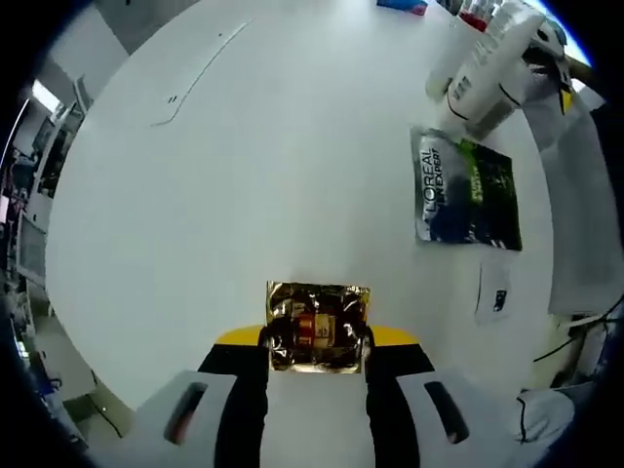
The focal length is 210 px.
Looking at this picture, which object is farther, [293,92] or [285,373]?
[293,92]

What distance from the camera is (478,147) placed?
16.2 cm

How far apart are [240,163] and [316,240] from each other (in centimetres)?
9.7

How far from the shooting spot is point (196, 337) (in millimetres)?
146

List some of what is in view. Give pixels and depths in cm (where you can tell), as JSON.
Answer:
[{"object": "shiny gold packet", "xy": [317, 322], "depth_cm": 11.4}, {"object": "small white paper slip", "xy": [493, 293]}, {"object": "white table", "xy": [273, 175], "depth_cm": 16.5}, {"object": "long white strip", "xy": [199, 70]}]

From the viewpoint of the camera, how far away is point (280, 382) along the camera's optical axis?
140 millimetres

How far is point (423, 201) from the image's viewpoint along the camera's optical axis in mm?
157

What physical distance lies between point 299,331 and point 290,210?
0.09 meters

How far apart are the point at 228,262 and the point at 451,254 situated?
0.19 m

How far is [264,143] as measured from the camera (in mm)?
171

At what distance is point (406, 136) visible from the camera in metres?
0.17

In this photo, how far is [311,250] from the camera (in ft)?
0.51

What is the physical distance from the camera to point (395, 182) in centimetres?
16.1

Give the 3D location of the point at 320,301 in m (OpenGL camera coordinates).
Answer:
(0.003, -0.040, -0.115)

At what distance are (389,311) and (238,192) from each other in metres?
0.16

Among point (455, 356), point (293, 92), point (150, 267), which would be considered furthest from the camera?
point (293, 92)

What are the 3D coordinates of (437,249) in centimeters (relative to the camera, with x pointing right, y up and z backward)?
(10.2, -1.3, -15.2)

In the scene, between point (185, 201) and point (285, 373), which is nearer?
point (285, 373)
